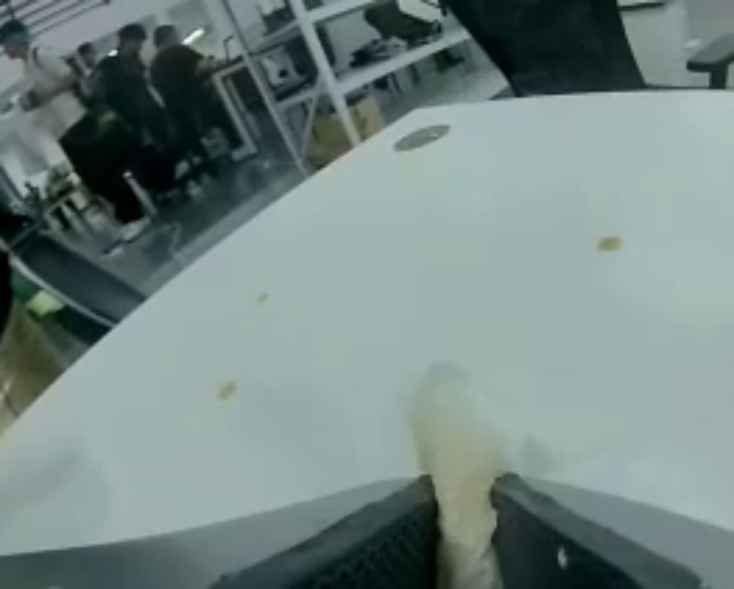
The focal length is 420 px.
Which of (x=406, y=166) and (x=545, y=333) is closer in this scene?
(x=545, y=333)

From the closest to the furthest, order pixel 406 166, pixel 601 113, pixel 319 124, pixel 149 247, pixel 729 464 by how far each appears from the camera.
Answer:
pixel 729 464 → pixel 601 113 → pixel 406 166 → pixel 319 124 → pixel 149 247

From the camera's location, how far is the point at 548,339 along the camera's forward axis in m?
0.149

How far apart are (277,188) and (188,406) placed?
2584mm

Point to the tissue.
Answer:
(450, 428)

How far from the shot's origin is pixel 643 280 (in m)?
0.146

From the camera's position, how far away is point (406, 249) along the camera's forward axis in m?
0.243

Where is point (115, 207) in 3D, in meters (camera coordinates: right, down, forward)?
(-1.905, -0.621, 3.057)

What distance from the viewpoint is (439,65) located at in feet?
12.007

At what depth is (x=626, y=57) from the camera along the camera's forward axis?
642 millimetres

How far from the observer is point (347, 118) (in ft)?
6.583

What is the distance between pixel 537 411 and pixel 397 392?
56 millimetres

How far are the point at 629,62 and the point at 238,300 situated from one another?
82.7 centimetres

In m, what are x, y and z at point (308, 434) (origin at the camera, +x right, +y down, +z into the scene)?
(-0.024, 0.056, 0.169)

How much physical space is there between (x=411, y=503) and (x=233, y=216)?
262.2 centimetres

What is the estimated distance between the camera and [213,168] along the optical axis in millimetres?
3501

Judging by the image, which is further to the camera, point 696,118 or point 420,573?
point 696,118

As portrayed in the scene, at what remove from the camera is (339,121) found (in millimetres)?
2074
